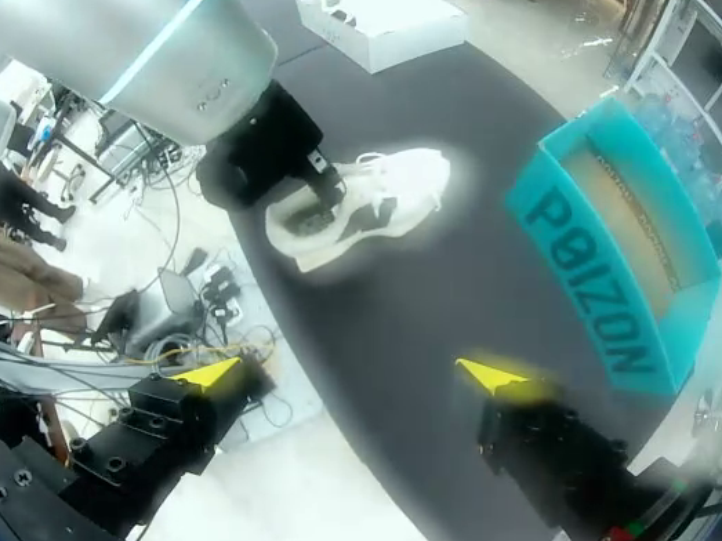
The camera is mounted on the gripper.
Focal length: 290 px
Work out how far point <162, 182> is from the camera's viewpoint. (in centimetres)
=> 149.1 cm
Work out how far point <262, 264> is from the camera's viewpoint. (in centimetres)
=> 45.2 cm
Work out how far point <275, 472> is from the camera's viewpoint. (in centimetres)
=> 102.6 cm
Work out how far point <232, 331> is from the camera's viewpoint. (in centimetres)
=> 108.5 cm
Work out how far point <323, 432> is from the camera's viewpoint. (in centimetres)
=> 105.1 cm
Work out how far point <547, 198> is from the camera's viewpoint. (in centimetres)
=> 32.5 cm
